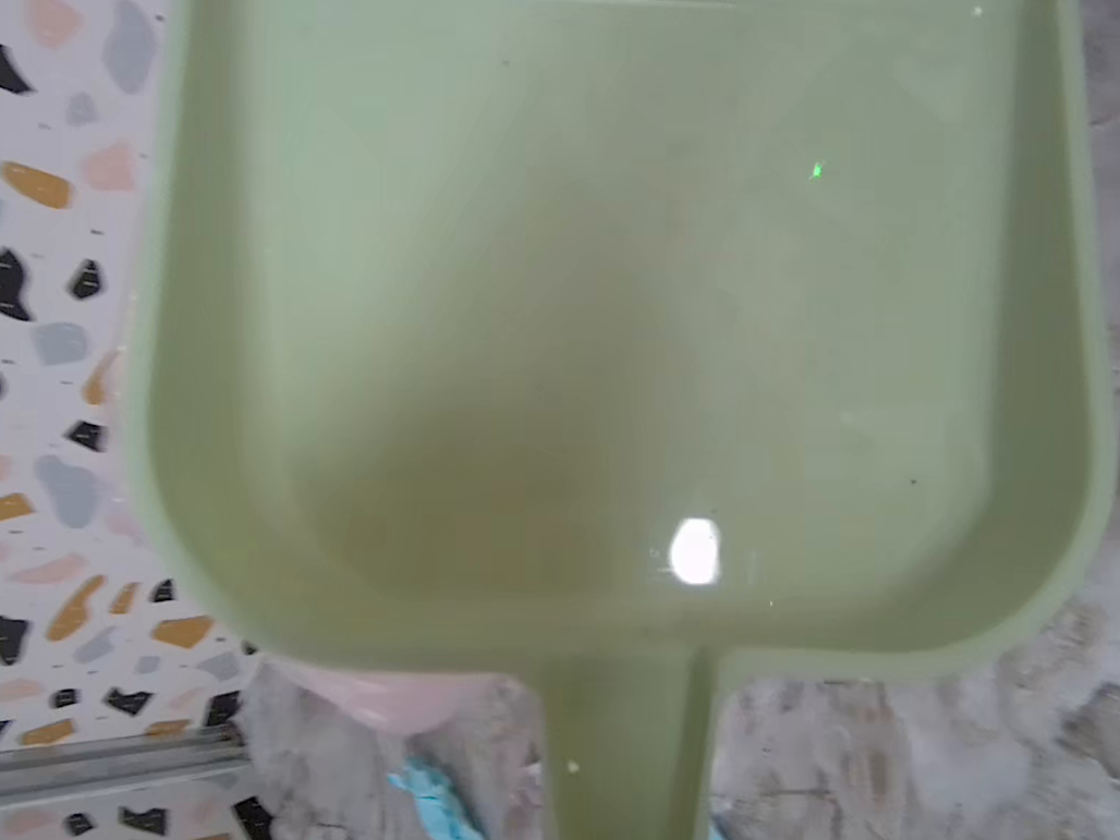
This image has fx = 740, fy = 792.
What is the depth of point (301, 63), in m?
0.114
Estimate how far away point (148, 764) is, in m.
0.711
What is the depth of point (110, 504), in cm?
57.3
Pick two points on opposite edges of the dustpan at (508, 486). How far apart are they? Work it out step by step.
Physical size ≈ 11.5 cm
Edges: (132, 471), (1107, 510)
Size in pixels = sqrt((1107 - 132)^2 + (510 - 471)^2) = 976 px
